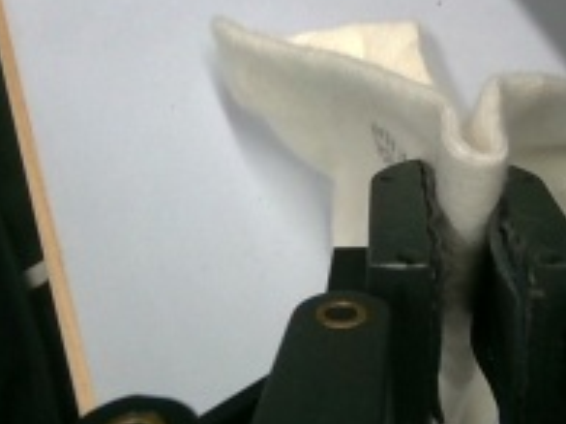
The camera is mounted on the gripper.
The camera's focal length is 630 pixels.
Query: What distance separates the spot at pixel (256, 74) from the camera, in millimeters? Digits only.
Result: 156
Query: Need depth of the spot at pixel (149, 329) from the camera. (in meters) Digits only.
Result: 0.152
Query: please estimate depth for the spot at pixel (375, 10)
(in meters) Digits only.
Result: 0.178
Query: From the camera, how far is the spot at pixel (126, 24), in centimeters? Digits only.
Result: 19.3
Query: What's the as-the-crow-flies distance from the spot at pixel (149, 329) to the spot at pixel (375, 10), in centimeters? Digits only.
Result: 10.5
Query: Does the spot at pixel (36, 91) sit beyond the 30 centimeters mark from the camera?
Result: No.
